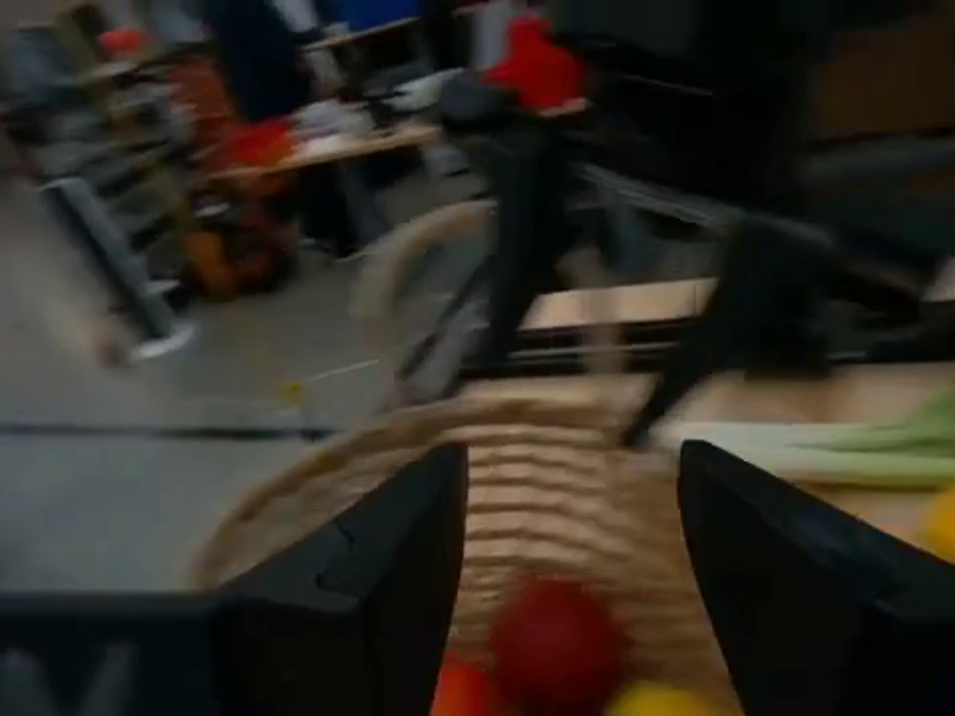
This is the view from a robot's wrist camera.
Question: How far must the fingertips go to be at the red fruit located at (x=558, y=643)? Round it.
Answer: 10 inches.

